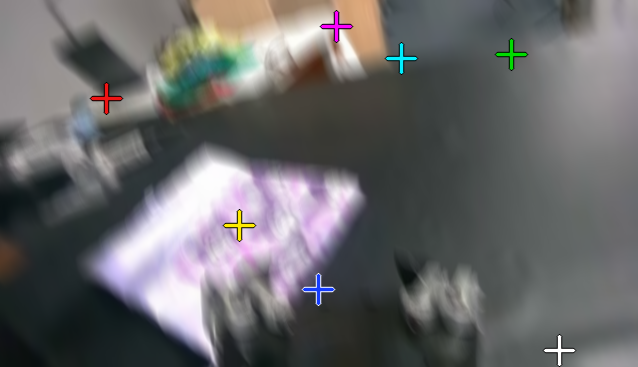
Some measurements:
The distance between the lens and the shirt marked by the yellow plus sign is 0.315 metres.
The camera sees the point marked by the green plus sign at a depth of 0.448 metres.
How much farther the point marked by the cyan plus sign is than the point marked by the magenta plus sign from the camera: 1.654 metres.
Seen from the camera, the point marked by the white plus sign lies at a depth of 0.177 metres.
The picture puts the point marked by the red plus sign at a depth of 1.508 metres.
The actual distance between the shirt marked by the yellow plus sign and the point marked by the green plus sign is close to 0.426 metres.
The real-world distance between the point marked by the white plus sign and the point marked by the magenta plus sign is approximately 1.180 metres.
